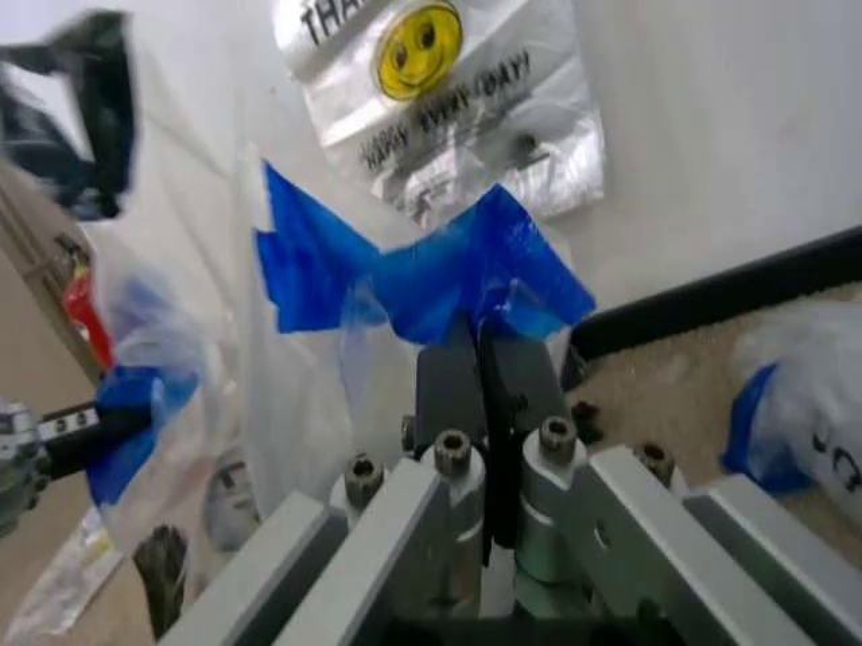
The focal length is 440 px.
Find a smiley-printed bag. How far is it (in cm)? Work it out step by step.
Location: (438, 100)
Opposite edges: (310, 113), (597, 113)
Size in the image = 597 - 310 = 287 px
Real size ≈ 34.4 cm
Depth = focal length × real size / size in the image = 440 × 34.4 / 287 = 52.7 cm
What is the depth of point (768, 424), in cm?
35.8
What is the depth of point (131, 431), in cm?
27.4
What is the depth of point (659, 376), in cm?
54.1
